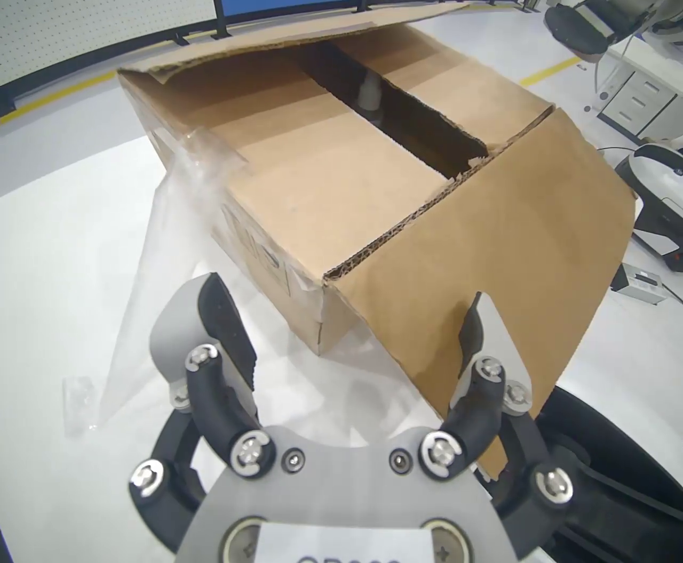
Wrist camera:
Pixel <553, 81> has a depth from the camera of 2345 mm.
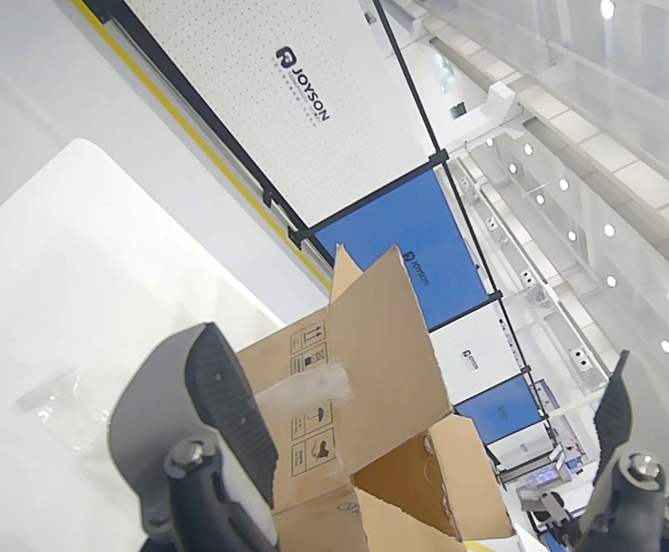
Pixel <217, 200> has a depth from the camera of 2269 mm.
